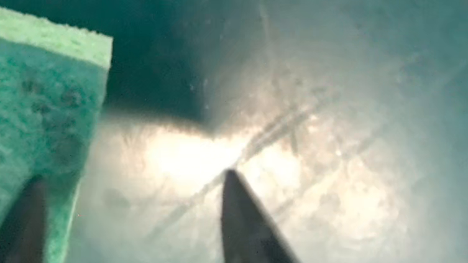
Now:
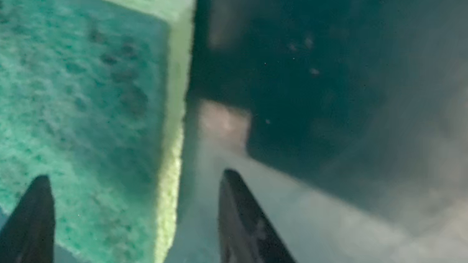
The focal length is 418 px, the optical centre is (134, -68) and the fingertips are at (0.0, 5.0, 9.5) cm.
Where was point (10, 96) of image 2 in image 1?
out of view
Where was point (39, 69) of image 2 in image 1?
out of view
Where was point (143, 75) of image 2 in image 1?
[81, 122]
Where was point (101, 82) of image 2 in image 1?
[28, 132]
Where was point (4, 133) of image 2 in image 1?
out of view
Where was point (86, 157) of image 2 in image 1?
out of view
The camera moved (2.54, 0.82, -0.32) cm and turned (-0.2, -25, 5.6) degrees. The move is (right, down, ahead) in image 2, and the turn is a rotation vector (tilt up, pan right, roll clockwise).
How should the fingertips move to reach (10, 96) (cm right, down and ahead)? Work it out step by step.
Same point in image 1: out of view, so can't triangulate
Depth ≈ 10.7 cm
Right of the camera ≈ -3.2 cm
Down from the camera ≈ 3.9 cm
Offset = (right, down, depth) - fingertips = (-3.2, 3.9, 10.7) - (0.0, 5.0, 9.5) = (-3.2, -1.1, 1.2) cm
Between the fingers? no
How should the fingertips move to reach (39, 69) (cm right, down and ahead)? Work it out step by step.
Same point in image 1: out of view, so can't triangulate
Depth ≈ 10.0 cm
Right of the camera ≈ -2.3 cm
Down from the camera ≈ 3.1 cm
Offset = (right, down, depth) - fingertips = (-2.3, 3.1, 10.0) - (0.0, 5.0, 9.5) = (-2.3, -1.9, 0.5) cm
Between the fingers? maybe
